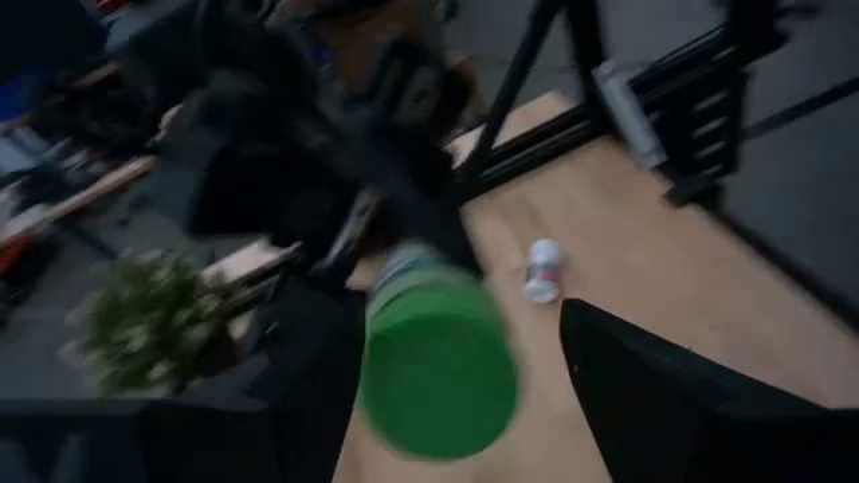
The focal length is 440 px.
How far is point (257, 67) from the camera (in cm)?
22.9
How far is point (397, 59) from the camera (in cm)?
19.2
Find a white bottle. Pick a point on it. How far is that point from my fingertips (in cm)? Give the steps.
Where the fingertips would meet: pixel (472, 321), depth ≈ 11.0 cm
White bottle: pixel (541, 289), depth ≈ 47.5 cm
Forward = object depth − fingertip depth = 47.5 − 11.0 = 36.5 cm
Right of the fingertips ≈ 11.0 cm
Down from the fingertips ≈ 2.8 cm
Total distance = √(forward² + right² + down²) = √(36.5² + 11.0² + 2.8²) = 38.2 cm
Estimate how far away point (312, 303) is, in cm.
20.9
